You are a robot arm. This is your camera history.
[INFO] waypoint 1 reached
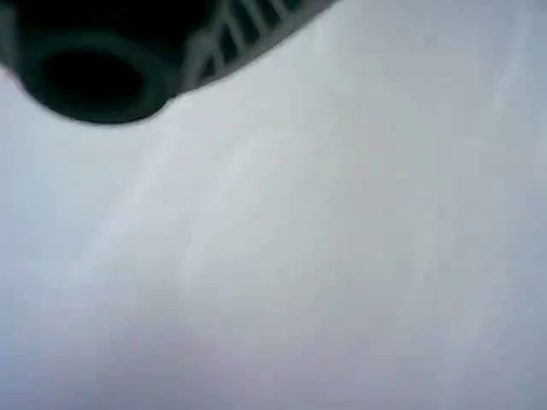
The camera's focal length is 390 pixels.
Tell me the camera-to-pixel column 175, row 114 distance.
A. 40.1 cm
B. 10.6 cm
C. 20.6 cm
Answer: C
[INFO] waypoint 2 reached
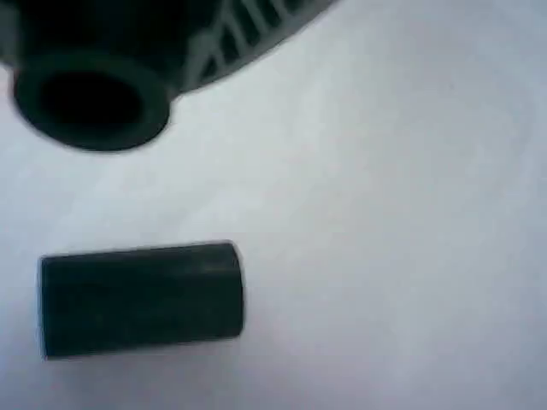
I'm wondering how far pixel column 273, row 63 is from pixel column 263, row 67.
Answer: 0.5 cm.
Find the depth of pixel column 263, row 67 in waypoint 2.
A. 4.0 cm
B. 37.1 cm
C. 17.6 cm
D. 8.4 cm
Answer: C
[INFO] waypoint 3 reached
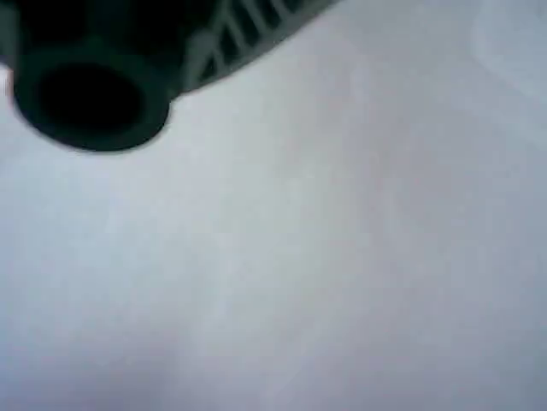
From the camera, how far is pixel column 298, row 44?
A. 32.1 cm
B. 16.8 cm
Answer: B
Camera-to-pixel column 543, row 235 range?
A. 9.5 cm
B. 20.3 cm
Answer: B
